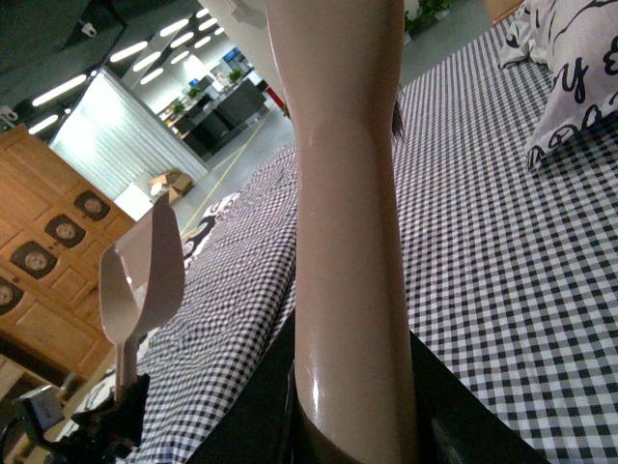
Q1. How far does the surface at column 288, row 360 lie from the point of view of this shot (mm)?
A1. 76 millimetres.

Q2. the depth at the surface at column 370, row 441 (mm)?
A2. 65 millimetres.

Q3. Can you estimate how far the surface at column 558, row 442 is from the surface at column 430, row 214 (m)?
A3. 0.520 metres.

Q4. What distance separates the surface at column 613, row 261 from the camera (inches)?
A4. 20.1 inches.

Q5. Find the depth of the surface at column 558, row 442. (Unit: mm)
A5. 416 millimetres.

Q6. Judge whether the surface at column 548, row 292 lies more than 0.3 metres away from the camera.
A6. Yes.

